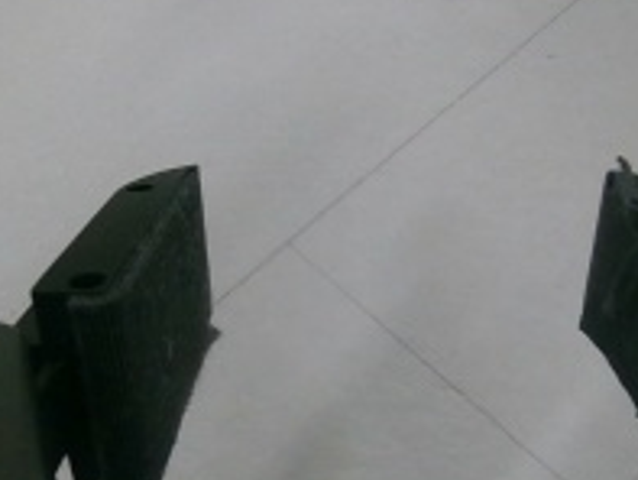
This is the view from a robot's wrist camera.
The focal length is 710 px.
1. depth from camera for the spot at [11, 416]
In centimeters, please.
I'd estimate 6.9 centimetres.
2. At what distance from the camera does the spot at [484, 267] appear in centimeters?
It's about 16.6 centimetres away.
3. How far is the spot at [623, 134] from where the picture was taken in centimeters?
It's about 18.4 centimetres away.
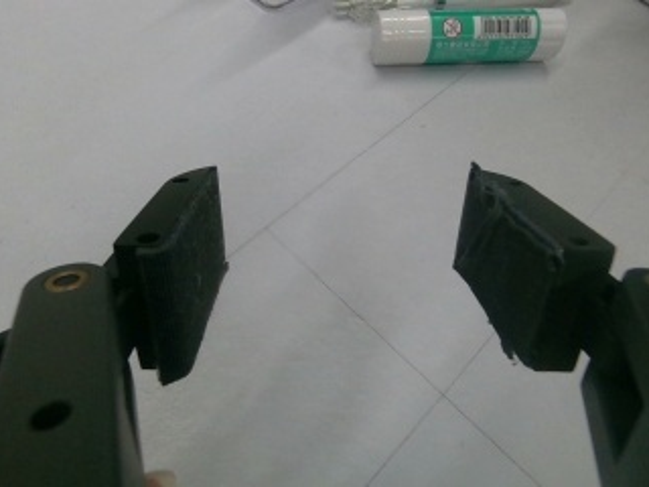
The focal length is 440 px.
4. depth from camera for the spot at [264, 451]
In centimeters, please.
I'd estimate 14.2 centimetres.
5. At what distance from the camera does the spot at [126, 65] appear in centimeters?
It's about 22.6 centimetres away.
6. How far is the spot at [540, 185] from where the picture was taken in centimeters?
It's about 20.2 centimetres away.
